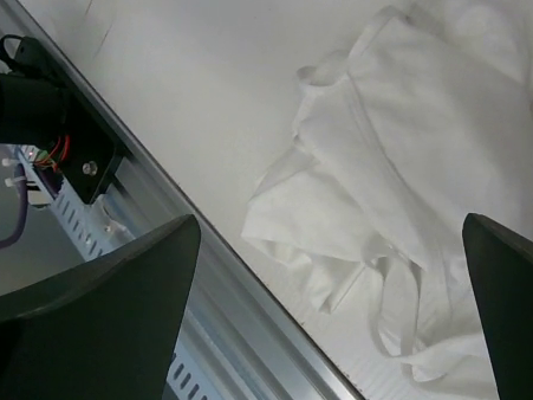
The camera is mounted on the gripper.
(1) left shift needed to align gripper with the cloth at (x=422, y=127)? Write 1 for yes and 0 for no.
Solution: 0
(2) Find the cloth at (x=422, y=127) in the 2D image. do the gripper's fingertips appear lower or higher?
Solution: Lower.
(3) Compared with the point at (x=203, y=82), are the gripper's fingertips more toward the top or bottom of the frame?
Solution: Bottom.
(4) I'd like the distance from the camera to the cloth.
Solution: Approximately 23.5 cm.
